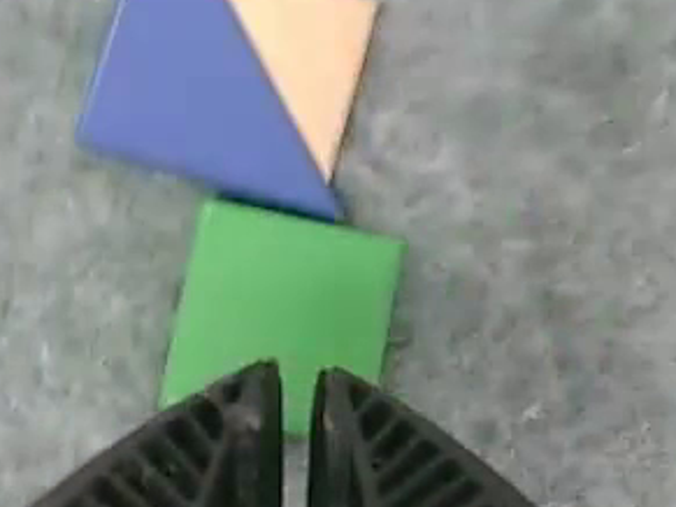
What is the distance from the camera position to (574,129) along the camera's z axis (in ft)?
0.670

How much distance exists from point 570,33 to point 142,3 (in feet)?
0.273

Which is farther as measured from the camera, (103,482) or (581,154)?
(581,154)

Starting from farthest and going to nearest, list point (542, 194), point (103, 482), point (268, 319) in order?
point (542, 194) → point (268, 319) → point (103, 482)

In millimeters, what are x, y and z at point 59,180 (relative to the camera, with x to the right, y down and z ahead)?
(-47, -12, 179)

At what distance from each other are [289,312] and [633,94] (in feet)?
0.275

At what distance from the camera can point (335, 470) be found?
0.116 meters

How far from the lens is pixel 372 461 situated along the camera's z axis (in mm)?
111

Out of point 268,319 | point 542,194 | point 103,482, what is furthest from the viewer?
point 542,194

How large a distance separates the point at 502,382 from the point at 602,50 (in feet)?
0.223

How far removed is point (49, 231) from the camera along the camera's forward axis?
178mm

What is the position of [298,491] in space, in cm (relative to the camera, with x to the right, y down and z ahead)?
(-0.7, 4.1, 18.4)

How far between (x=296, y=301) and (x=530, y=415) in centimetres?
5.2

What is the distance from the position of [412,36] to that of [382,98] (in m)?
0.014

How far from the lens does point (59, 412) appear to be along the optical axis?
175 mm

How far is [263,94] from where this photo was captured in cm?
18.2

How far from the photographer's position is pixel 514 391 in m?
0.197

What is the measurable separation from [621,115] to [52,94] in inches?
4.25

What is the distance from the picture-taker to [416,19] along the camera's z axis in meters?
0.198

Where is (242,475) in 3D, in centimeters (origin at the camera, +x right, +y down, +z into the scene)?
(-1.0, 2.4, 11.6)

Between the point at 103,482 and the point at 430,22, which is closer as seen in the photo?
the point at 103,482

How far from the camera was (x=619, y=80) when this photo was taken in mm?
207
